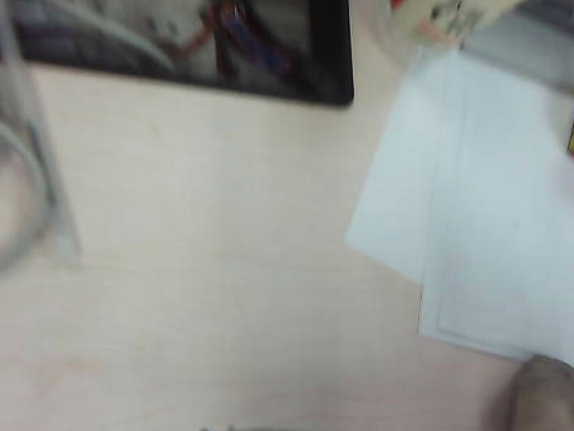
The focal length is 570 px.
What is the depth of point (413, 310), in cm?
39.0
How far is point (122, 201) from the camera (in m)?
0.32
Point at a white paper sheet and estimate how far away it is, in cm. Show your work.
Location: (543, 253)
Edges: (536, 352), (567, 96)
Span in the image = √((567 - 536)² + (352 - 96)²) = 258 px
Physical span ≈ 22.1 cm
Distance = focal length × physical span / span in the image = 570 × 22.1 / 258 = 48.8 cm
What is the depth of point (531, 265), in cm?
44.0
